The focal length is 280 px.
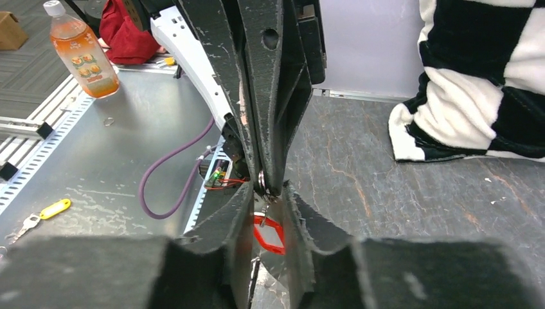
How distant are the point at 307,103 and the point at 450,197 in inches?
16.96

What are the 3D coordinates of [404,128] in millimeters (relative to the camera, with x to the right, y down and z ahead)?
(273, -55, 566)

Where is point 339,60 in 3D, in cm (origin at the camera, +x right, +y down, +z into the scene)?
(16.1, -22.4, 65.1)

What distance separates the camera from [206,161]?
0.544m

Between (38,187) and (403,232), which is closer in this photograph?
(403,232)

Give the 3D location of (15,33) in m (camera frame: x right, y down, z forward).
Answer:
(-2.113, -1.005, 2.286)

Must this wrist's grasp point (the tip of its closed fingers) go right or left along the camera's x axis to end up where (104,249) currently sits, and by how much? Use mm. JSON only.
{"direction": "left", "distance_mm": 18}

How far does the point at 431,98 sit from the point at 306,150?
251mm

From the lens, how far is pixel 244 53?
0.445 ft

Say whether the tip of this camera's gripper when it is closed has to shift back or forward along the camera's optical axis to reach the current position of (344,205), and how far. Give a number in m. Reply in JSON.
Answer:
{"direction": "forward", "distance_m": 0.331}

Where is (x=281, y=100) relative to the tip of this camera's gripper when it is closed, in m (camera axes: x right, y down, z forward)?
(0.007, -0.047, 0.005)

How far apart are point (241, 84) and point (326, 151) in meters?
0.431

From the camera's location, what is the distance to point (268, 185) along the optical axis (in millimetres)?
149

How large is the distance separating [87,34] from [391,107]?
66.8 cm

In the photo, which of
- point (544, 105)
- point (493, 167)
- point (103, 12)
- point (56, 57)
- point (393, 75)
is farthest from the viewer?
point (56, 57)

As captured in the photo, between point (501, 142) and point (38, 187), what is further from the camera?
point (38, 187)

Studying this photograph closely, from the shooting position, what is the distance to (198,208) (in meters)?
0.482

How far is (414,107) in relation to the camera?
563 millimetres

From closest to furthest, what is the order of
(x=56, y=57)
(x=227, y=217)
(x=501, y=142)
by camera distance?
(x=227, y=217), (x=501, y=142), (x=56, y=57)

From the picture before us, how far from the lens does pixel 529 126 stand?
44.4cm

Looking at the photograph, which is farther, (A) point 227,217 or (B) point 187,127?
(B) point 187,127

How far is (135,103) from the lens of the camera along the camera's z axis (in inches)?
25.56

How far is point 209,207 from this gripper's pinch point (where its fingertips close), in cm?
35.7

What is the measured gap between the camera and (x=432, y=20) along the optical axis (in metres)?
0.474

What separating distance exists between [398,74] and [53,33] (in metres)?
0.737

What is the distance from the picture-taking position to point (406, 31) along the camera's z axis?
566mm

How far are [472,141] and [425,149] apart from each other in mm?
75
